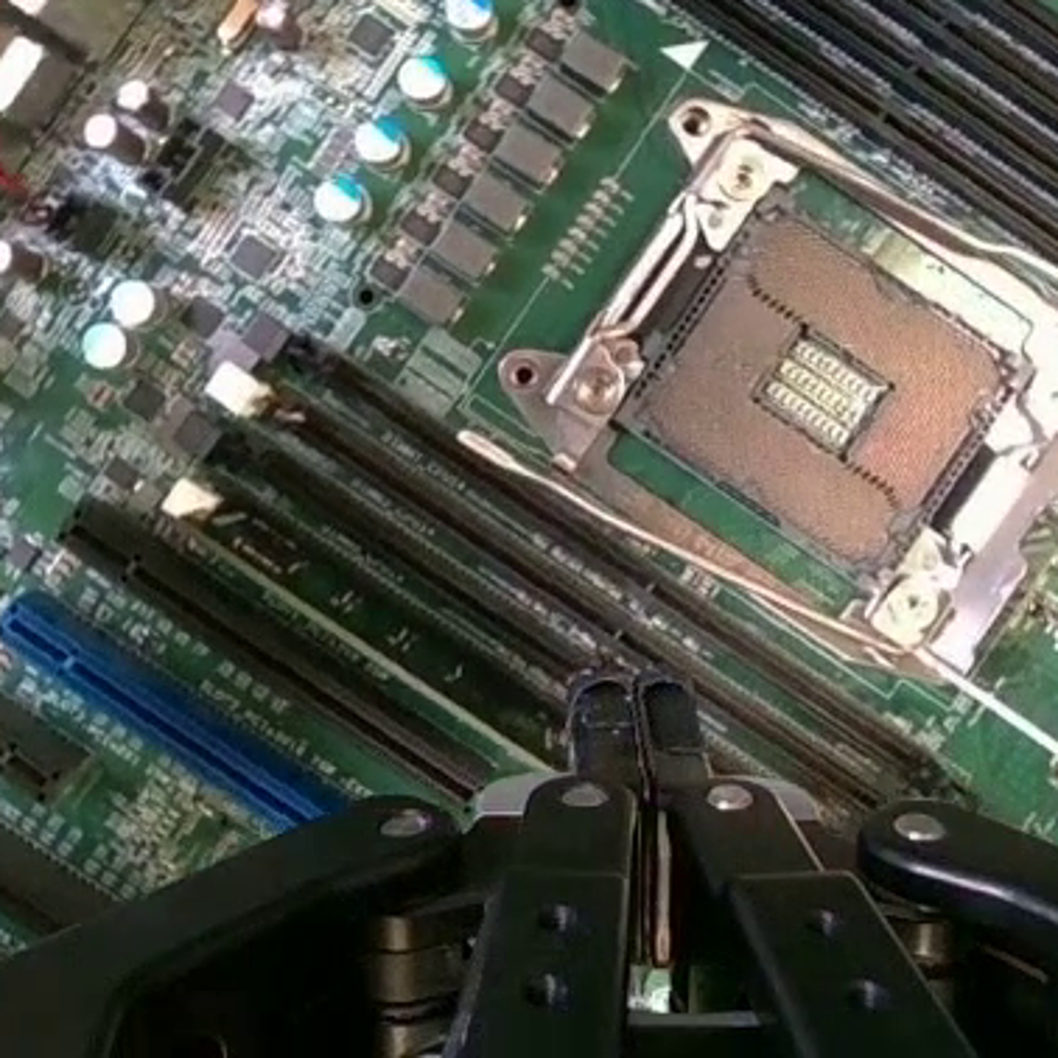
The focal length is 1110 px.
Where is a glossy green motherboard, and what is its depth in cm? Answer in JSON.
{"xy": [499, 275], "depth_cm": 20.3}
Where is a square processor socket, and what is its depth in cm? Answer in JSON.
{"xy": [821, 370], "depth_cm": 20.4}
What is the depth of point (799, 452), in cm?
20.2
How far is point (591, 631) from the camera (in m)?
0.199
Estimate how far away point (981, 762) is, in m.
0.204
